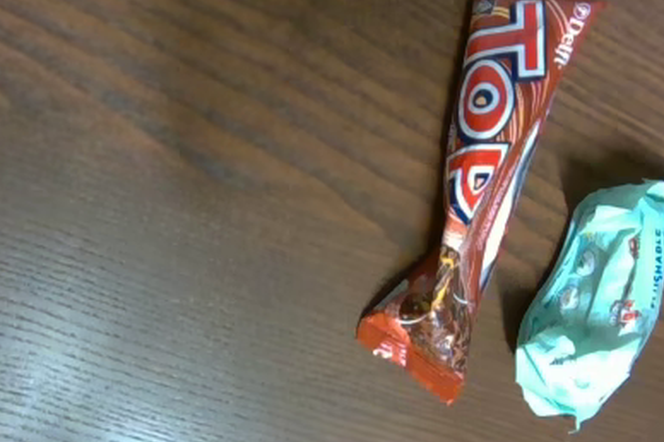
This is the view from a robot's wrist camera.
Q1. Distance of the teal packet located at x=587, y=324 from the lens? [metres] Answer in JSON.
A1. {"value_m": 0.242}

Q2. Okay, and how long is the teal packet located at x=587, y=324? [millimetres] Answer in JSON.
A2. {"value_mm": 112}

